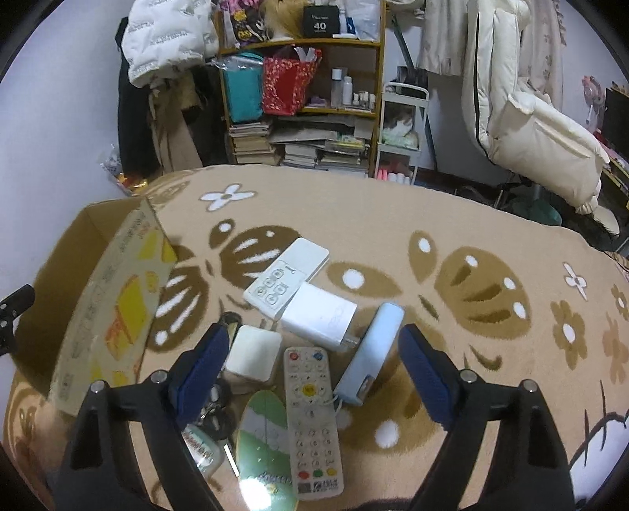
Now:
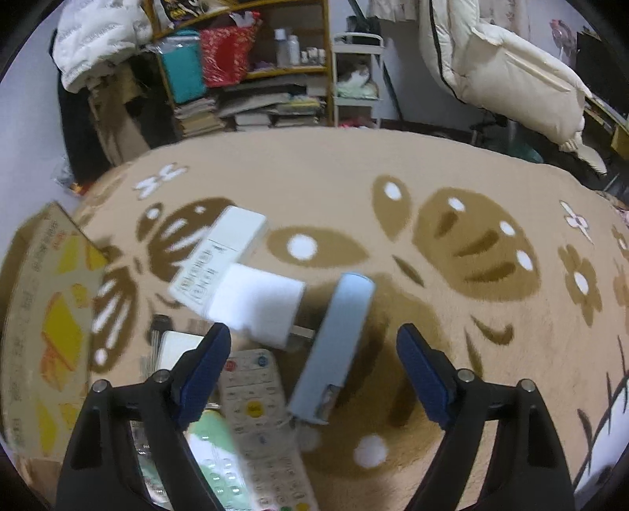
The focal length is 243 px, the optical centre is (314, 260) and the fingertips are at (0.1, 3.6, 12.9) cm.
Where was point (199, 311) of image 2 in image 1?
[272, 314]
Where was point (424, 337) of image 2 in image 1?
[428, 340]
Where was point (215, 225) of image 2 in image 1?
[286, 250]
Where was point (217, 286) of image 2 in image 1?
[289, 297]
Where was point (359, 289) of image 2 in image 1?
[394, 314]
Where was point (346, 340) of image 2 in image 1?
[382, 347]
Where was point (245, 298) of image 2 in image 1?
[313, 309]
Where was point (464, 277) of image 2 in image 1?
[468, 317]
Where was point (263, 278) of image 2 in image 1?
[327, 297]
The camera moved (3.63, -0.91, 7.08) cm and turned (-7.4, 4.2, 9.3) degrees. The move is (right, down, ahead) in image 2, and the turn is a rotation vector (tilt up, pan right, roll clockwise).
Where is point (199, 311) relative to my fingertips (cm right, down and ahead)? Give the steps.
Same point in image 1: (272, 314)
Lens distortion: too large to triangulate
Depth ≈ 17.6 cm
Right of the camera ≈ -9.2 cm
Down from the camera ≈ 4.1 cm
Offset = (right, down, depth) − fingertips = (-9.2, 4.1, 17.6) − (0.1, 3.6, 12.9) = (-9.3, 0.5, 4.7) cm
Between the fingers? no
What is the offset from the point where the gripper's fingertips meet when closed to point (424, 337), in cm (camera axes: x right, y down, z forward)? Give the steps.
Same point in image 1: (428, 340)
Lens distortion: too large to triangulate
Depth ≈ 16.7 cm
Right of the camera ≈ 8.4 cm
Down from the camera ≈ 5.9 cm
Offset = (right, down, depth) − fingertips = (8.4, 5.9, 16.7) − (0.1, 3.6, 12.9) = (8.3, 2.3, 3.8) cm
Between the fingers? no
